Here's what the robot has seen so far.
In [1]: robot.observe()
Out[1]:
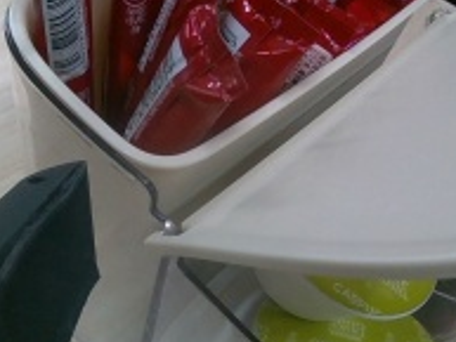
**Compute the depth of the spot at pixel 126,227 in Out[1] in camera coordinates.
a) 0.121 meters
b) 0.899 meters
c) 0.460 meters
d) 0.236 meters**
a

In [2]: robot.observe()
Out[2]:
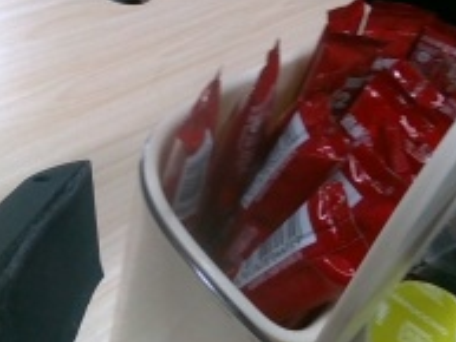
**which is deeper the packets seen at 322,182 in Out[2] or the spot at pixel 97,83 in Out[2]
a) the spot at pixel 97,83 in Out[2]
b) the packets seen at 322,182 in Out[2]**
a

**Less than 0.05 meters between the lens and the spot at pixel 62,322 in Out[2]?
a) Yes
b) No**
b

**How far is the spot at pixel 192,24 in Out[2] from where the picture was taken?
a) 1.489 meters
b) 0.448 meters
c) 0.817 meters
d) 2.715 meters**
b

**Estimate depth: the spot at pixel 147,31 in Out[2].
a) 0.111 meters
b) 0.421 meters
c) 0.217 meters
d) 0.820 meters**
b

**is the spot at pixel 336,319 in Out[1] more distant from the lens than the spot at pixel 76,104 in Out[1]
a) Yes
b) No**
a

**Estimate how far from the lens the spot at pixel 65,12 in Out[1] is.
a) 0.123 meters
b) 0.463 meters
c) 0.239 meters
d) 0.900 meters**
a

